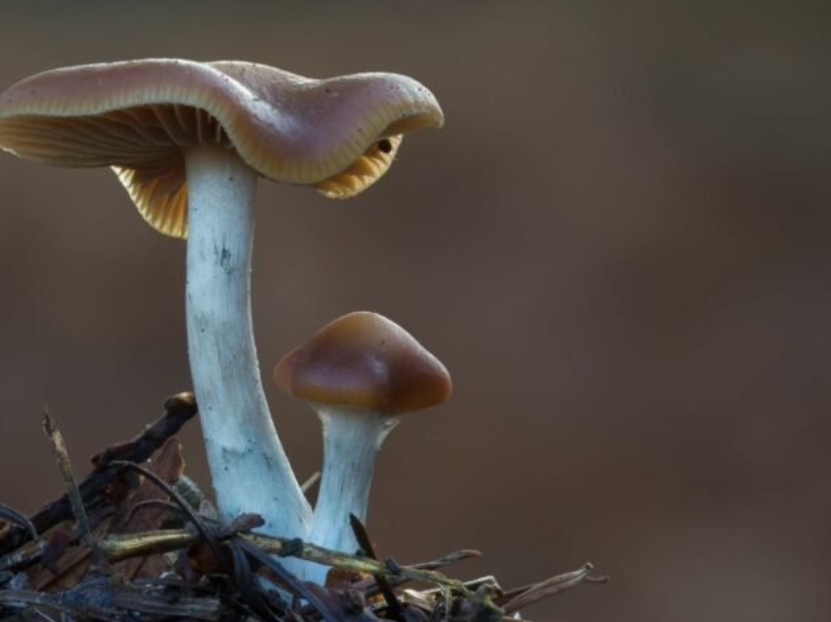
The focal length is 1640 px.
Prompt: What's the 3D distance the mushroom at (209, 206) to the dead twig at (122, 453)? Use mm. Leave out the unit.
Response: 26

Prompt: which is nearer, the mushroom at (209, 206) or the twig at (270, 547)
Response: twig

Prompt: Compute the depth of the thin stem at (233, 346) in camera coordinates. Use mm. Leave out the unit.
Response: 161

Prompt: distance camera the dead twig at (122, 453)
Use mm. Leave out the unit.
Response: 154

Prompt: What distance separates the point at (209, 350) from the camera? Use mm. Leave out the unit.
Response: 160

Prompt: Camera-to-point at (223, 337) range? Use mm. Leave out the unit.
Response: 161

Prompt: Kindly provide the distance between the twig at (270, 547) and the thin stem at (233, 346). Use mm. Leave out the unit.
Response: 29

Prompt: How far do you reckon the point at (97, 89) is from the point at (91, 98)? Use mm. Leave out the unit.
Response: 1

